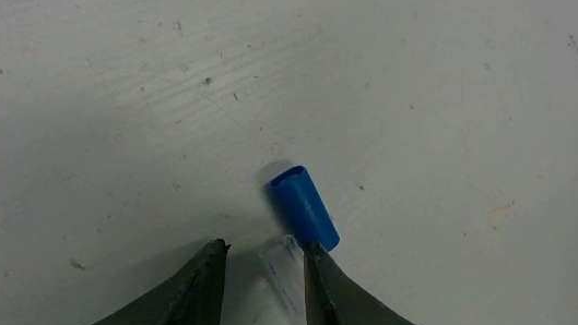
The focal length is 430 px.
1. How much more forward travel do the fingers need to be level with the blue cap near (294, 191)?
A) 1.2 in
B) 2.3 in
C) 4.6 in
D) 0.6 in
D
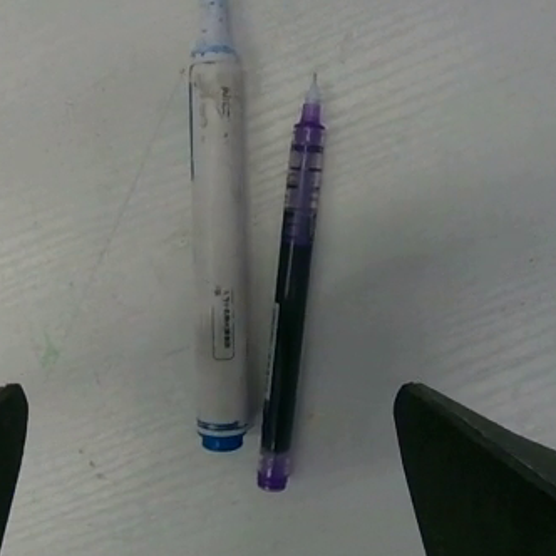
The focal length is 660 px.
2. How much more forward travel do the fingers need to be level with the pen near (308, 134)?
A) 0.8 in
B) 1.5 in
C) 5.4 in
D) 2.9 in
D
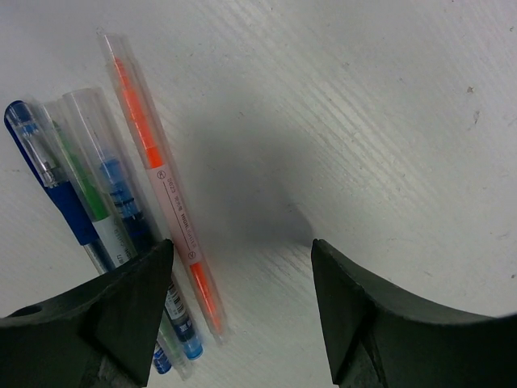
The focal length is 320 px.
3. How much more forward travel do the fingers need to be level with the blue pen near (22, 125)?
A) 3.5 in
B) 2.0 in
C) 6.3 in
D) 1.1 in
D
